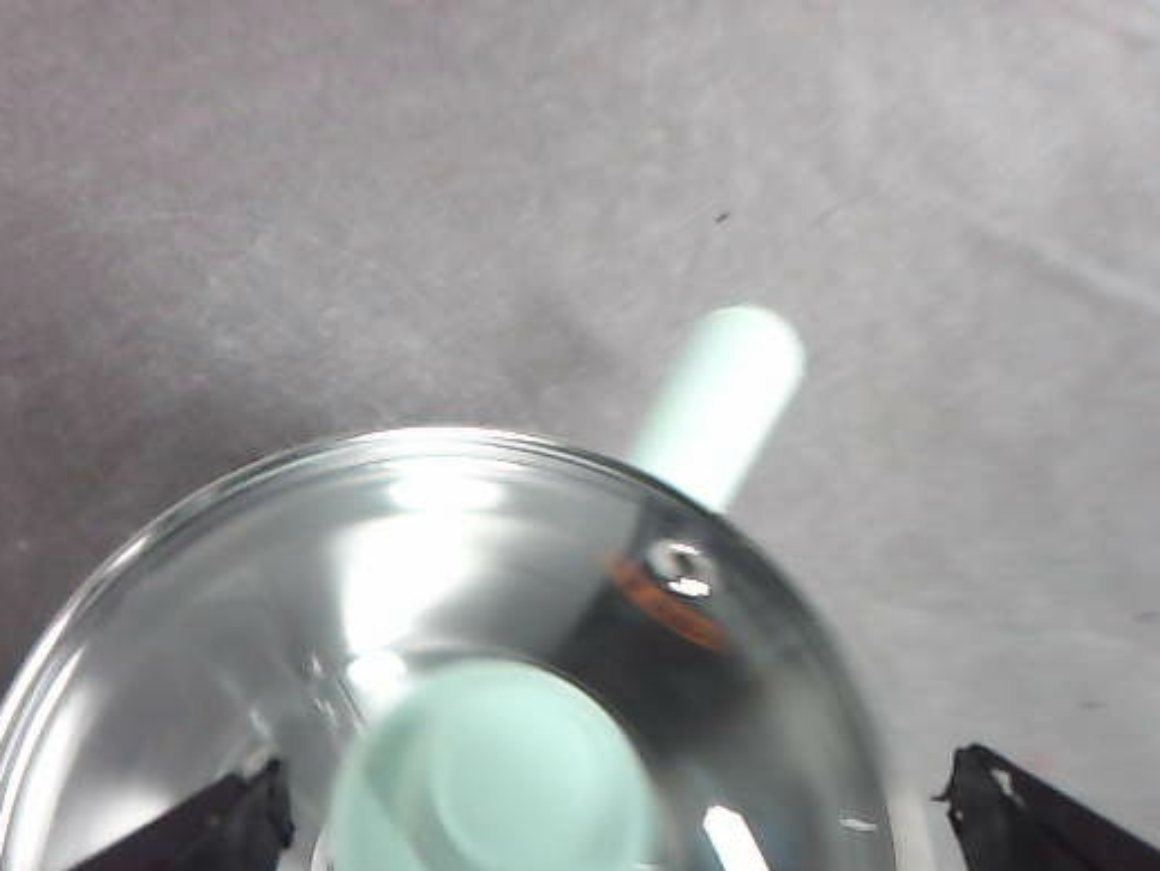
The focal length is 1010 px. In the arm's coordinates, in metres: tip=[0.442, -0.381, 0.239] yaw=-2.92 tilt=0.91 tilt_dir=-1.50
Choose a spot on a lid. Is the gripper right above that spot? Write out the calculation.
Lid: at (422, 605)
Where the gripper would land: (589, 844)
Error right in the image ≈ -0.029 m
Error up in the image ≈ 0.055 m
Image right, in the arm's axes = (cos(yaw), sin(yaw)) = (cos(-2.92), sin(-2.92)) = (-0.976, -0.220)
Image up, in the arm's axes = (-sin(yaw), cos(yaw)) = (0.220, -0.976)
Move = error right × image right + error up × image up = -0.029 × (-0.976, -0.220) + 0.055 × (0.220, -0.976) = (0.040, -0.047) m
Target = tip + move = (0.442, -0.381) + (0.040, -0.047) = (0.482, -0.428) m
Distance to move = √(0.040² + (-0.047)²) = 0.062 m
Lined up (within 0.02 m)? 0.062 ≥ 0.02, so no
